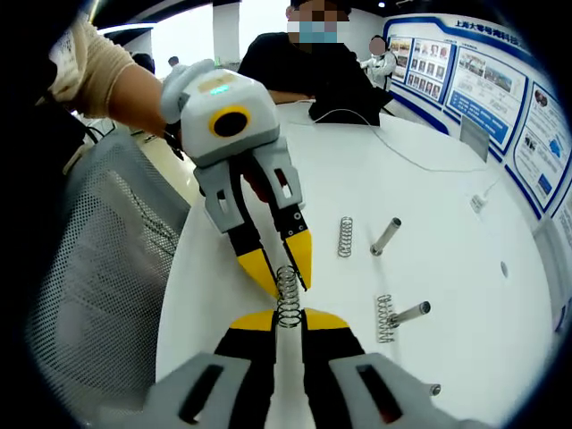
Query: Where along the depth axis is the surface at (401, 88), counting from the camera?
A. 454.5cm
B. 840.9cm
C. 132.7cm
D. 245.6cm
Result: D. 245.6cm
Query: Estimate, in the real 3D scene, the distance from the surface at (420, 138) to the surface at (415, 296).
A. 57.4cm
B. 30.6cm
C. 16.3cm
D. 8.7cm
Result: A. 57.4cm
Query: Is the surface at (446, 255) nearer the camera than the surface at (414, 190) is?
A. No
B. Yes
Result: B. Yes
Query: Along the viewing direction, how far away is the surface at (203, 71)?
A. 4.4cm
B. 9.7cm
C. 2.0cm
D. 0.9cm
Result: B. 9.7cm
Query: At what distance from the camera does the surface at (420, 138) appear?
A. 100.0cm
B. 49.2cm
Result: B. 49.2cm
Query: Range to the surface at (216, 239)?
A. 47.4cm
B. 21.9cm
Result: B. 21.9cm
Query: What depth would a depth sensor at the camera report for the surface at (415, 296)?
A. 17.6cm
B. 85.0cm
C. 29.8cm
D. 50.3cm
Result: A. 17.6cm
